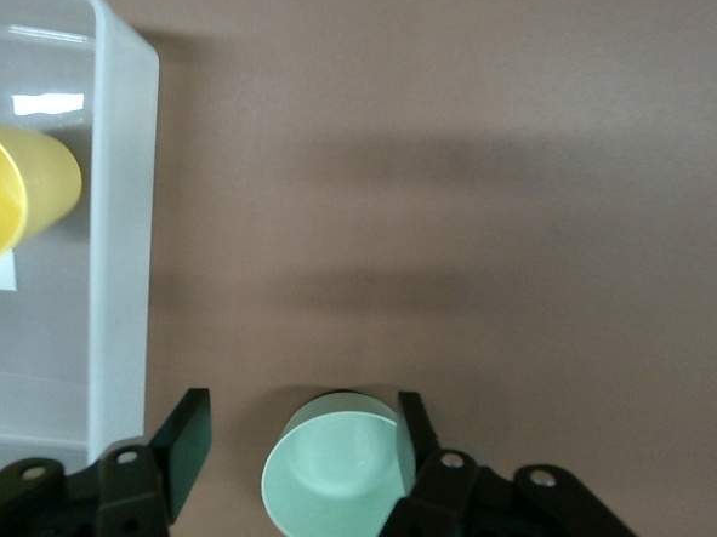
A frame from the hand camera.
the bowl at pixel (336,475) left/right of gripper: right
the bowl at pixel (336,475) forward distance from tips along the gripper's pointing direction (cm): 19.7
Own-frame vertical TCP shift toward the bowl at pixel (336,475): down
